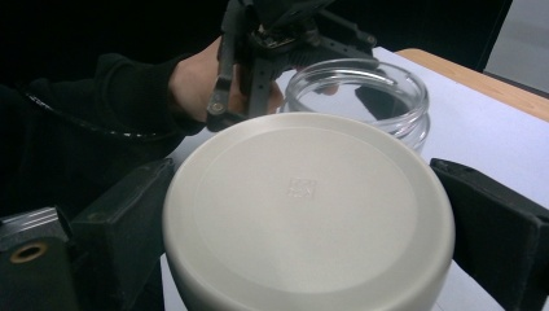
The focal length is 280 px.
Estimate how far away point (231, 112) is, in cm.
15.2
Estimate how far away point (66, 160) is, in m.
0.27
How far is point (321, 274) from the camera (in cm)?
6.2
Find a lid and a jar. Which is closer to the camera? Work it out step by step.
Lid: at (310, 220), depth ≈ 7.2 cm
Jar: at (376, 100), depth ≈ 22.1 cm
Comparison: 7.2 < 22.1
Closer: lid
